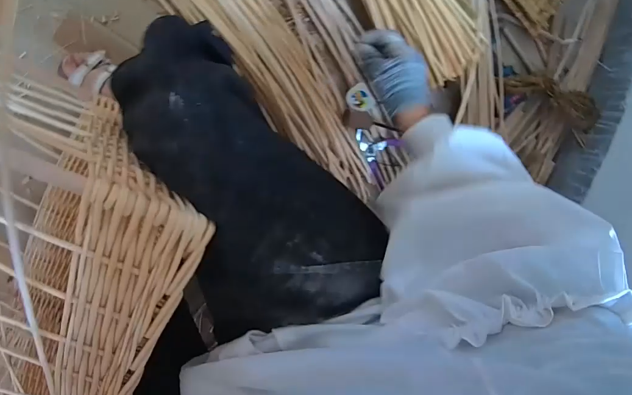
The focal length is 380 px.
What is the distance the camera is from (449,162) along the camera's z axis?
355 mm

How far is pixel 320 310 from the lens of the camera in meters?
0.373

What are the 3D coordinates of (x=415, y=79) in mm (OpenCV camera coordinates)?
(113, -130, 394)

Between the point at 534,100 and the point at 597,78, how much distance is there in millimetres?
257

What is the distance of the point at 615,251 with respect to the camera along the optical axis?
264 millimetres

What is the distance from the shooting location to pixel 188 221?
0.988ft

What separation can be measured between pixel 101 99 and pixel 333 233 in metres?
0.447

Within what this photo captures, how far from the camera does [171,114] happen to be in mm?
298

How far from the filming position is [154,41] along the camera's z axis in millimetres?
349

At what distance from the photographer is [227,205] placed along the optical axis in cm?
31.4

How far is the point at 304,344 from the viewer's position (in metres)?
0.367

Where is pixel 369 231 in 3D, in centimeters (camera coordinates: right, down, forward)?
(6.0, 3.8, 41.4)

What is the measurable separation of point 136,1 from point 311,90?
432mm

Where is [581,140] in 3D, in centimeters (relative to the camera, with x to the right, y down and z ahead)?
(67.0, -12.5, 75.9)

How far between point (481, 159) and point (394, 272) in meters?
0.149

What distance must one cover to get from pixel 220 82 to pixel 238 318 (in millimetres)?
238

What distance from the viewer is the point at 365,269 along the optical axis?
0.385m
